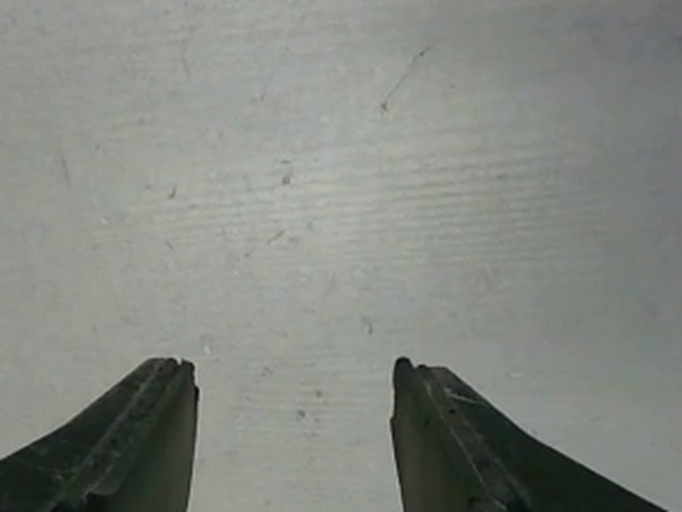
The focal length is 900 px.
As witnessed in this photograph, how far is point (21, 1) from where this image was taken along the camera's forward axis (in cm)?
25.4

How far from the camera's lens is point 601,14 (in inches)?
8.77

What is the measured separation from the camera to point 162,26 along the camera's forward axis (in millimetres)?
248

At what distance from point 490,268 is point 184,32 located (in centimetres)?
10.9

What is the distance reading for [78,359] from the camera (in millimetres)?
303

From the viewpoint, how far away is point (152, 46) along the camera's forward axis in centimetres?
25.1

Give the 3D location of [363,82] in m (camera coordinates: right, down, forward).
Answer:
(0.006, -0.047, 0.243)

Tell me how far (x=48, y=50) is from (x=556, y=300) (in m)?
0.17

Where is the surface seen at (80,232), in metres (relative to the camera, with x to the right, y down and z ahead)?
(-0.084, -0.008, 0.282)

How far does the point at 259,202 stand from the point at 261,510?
0.11 meters

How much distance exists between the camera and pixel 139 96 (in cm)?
25.8

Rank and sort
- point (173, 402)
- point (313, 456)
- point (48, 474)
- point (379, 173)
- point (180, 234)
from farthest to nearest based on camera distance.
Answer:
point (313, 456) → point (180, 234) → point (379, 173) → point (173, 402) → point (48, 474)

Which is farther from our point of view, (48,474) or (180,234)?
(180,234)

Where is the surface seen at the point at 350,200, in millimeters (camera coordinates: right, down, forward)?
(2, -16, 258)

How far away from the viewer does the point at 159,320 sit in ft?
0.95

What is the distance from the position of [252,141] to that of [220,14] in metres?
0.04

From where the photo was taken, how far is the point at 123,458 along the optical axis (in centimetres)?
9.2

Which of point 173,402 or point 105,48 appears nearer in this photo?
point 173,402

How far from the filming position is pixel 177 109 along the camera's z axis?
0.845ft

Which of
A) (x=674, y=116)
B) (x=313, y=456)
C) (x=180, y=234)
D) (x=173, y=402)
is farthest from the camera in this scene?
(x=313, y=456)

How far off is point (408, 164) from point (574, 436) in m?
0.10

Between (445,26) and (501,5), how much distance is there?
15 millimetres
